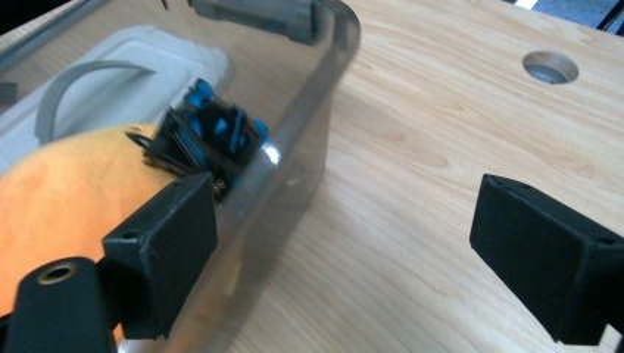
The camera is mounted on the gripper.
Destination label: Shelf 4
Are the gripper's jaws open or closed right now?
Open.
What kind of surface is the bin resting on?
It is resting on a light surface with a wood-grain look.
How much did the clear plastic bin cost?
Can't tell from the photo.
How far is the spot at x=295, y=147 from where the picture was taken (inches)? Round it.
Roughly 5 inches.
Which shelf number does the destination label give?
The label gives shelf number 4.
